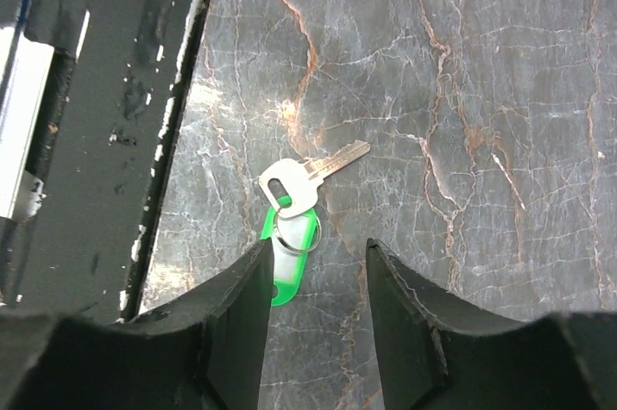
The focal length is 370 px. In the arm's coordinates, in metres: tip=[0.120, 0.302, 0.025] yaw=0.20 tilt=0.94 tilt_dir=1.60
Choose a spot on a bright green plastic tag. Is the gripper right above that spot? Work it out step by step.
Bright green plastic tag: at (289, 265)
Spot straight below the gripper: (311, 243)
Error right in the picture: about -0.010 m
Error up in the picture: about -0.010 m
Picture right, in the arm's axes = (cos(yaw), sin(yaw)) = (cos(0.20), sin(0.20)) = (0.980, 0.199)
Picture up, in the arm's axes = (-sin(yaw), cos(yaw)) = (-0.199, 0.980)
Move = error right * picture right + error up * picture up = -0.010 * (0.980, 0.199) + (-0.010) * (-0.199, 0.980) = (-0.008, -0.012) m
New position = tip + move = (0.120, 0.302) + (-0.008, -0.012) = (0.112, 0.290) m
Distance to move = sqrt((-0.008)^2 + (-0.012)^2) = 0.014 m
Lined up (within 0.02 m)? 0.014 < 0.02, so yes
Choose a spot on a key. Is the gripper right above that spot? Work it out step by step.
Key: at (302, 183)
Spot straight below the gripper: (311, 243)
Error right in the picture: about -0.005 m
Error up in the picture: about 0.026 m
Picture right, in the arm's axes = (cos(yaw), sin(yaw)) = (cos(0.20), sin(0.20)) = (0.980, 0.199)
Picture up, in the arm's axes = (-sin(yaw), cos(yaw)) = (-0.199, 0.980)
Move = error right * picture right + error up * picture up = -0.005 * (0.980, 0.199) + 0.026 * (-0.199, 0.980) = (-0.010, 0.024) m
New position = tip + move = (0.120, 0.302) + (-0.010, 0.024) = (0.110, 0.326) m
Distance to move = sqrt((-0.010)^2 + 0.024^2) = 0.026 m
Lined up (within 0.02 m)? 0.026 >= 0.02, so no
